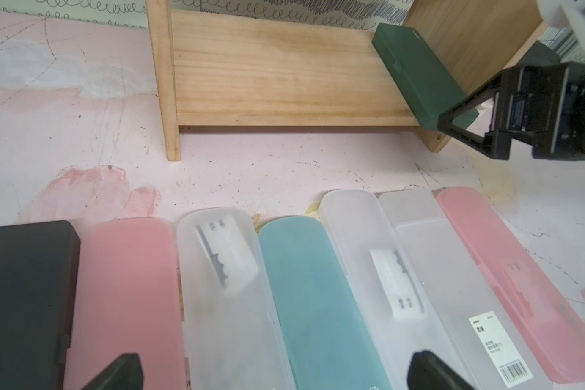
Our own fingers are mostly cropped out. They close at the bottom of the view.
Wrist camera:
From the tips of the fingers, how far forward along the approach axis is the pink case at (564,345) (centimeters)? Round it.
14 centimeters

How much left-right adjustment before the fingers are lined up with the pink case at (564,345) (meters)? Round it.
0.29 meters right

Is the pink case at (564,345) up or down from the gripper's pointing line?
down

